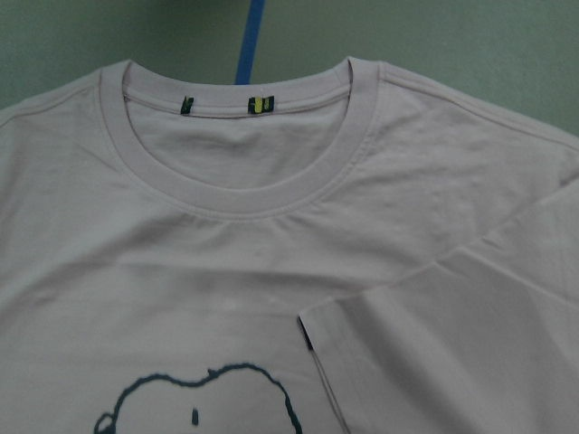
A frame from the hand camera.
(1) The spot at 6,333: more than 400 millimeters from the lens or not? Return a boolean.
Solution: false
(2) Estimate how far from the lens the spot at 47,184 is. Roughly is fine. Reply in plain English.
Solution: The camera is separated from the spot at 47,184 by 280 millimeters.
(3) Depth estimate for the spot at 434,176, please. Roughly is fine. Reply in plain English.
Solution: The z-distance from the camera to the spot at 434,176 is 248 millimeters.
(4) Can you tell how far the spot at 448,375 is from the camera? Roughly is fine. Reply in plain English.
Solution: In camera coordinates, the spot at 448,375 has a depth of 220 millimeters.
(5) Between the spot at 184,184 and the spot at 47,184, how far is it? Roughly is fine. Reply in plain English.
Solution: The estimated distance from the spot at 184,184 to the spot at 47,184 is 96 millimeters.
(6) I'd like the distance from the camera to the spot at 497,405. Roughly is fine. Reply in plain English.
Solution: The depth of the spot at 497,405 is 213 millimeters.
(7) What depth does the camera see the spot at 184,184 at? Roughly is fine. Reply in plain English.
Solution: Seen from the camera, the spot at 184,184 lies at a depth of 267 millimeters.
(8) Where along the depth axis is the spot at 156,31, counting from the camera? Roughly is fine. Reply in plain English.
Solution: Along the camera's viewing axis, the spot at 156,31 is 302 millimeters out.
